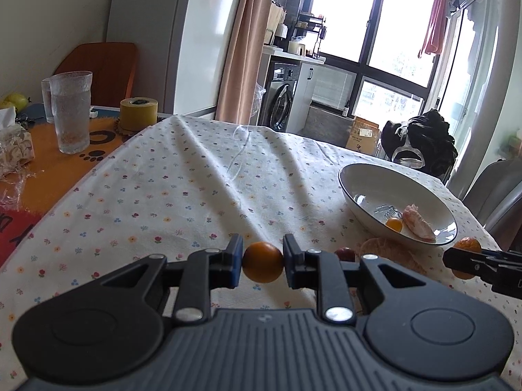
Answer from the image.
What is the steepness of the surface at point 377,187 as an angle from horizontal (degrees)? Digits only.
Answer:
28
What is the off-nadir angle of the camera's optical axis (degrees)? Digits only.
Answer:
58
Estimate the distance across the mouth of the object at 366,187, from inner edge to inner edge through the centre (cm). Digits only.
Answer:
19.7
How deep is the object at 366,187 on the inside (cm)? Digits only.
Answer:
3.3
